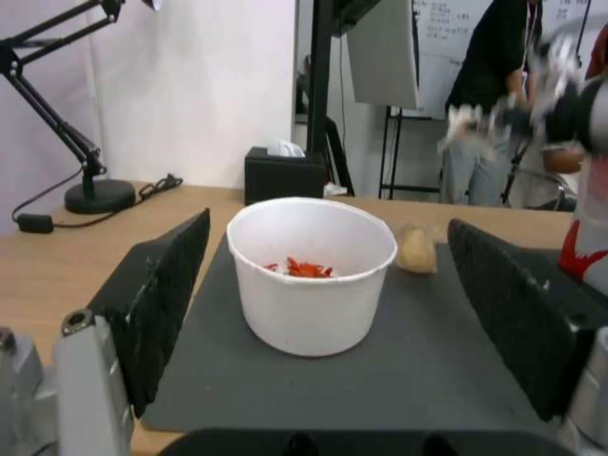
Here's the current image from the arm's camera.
Operator: Report the depth difference of point <237, 142> with respect to point <216, 370>.
Robot: about 50.8 cm
Operator: Which sits further from the lens, point <337, 332> or point <344, 126>?
Robot: point <344, 126>
Operator: point <413, 292> or point <448, 187> nearer to camera
Robot: point <413, 292>
Operator: At what distance from the camera does point <581, 266> appear?
Robot: about 55.1 cm
Operator: Measure point <344, 126> to point <216, 370>, straight line.
Robot: about 270.8 cm
Operator: Estimate the distance that separates point <337, 332> and point <448, 187>.
Robot: about 212.7 cm
